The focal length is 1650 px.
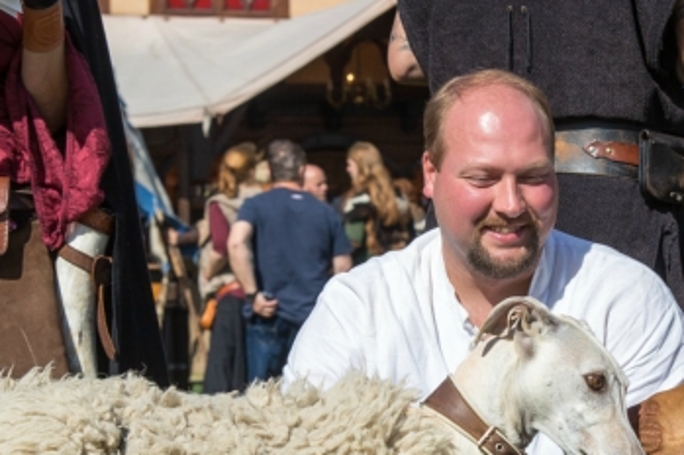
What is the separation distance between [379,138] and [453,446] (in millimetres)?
20504

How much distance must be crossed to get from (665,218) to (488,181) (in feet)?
2.87

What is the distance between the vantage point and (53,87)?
4.13m

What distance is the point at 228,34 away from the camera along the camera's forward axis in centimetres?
2412

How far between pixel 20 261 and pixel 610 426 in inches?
65.6

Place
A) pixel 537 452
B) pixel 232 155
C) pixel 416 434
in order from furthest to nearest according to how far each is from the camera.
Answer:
pixel 232 155 → pixel 537 452 → pixel 416 434

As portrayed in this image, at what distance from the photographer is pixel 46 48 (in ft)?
13.3

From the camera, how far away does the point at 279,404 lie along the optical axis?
299 cm

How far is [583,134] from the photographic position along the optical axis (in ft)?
14.1

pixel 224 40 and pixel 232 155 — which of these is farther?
pixel 224 40

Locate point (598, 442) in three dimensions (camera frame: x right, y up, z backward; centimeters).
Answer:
(48, -40, -305)

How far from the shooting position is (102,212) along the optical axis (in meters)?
4.19

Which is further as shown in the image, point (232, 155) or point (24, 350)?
point (232, 155)

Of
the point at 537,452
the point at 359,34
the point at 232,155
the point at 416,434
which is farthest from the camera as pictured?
the point at 359,34

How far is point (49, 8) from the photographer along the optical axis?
3.99m

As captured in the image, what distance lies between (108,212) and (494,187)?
3.76 ft

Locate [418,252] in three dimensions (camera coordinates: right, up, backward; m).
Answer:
(0.18, -0.06, -3.82)

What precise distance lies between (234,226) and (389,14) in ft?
30.3

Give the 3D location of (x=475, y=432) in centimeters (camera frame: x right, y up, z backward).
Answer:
(25, -38, -306)

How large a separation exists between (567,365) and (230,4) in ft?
72.4

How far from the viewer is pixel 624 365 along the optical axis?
12.1ft

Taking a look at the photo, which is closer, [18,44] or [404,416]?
[404,416]

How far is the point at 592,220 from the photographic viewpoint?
422 centimetres
